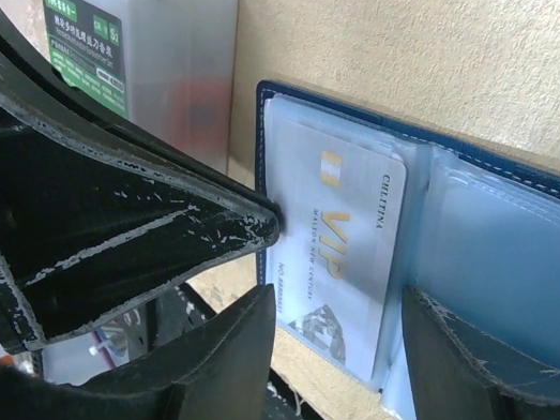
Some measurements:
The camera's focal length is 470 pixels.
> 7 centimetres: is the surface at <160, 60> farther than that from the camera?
yep
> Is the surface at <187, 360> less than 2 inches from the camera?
nope
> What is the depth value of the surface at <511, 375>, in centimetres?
7.1
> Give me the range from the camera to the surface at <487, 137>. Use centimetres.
11.5
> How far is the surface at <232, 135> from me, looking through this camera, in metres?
0.206
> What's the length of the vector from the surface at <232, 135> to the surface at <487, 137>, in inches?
4.6
